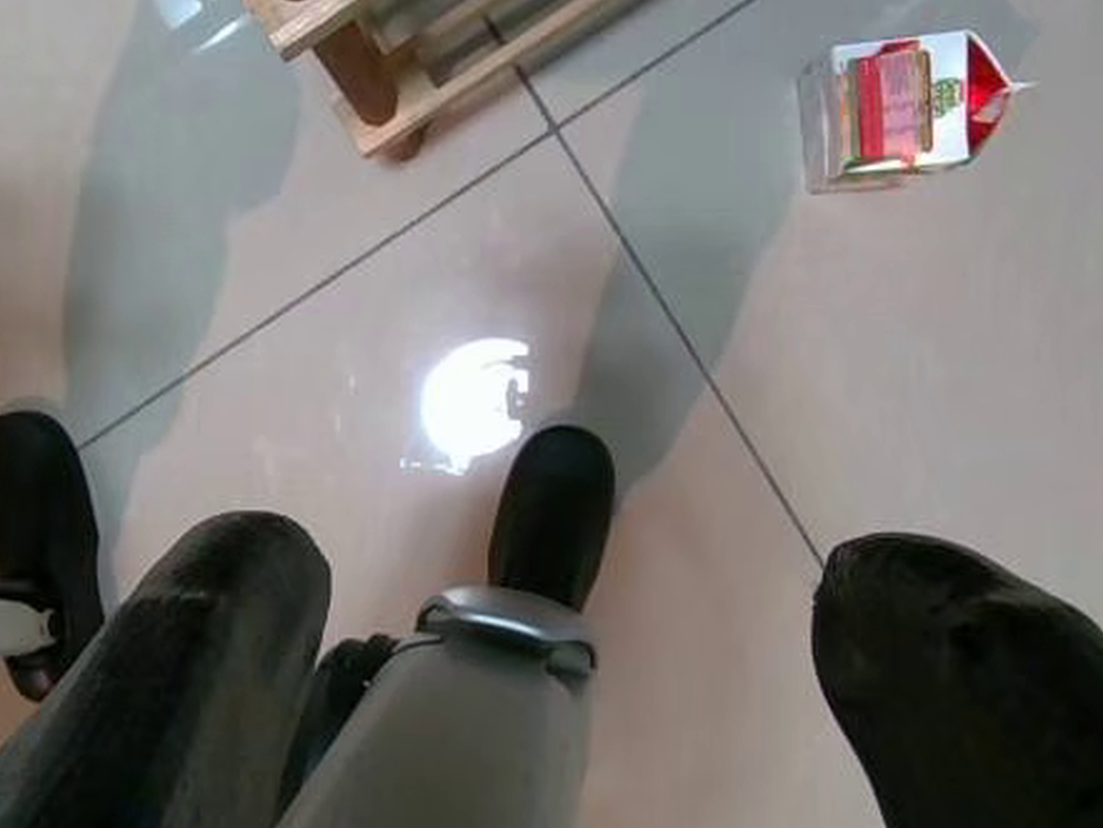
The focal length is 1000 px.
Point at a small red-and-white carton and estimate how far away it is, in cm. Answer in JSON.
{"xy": [899, 106], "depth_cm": 53.6}
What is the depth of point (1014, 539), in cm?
61.2
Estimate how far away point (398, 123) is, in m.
0.545
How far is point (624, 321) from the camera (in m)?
0.636
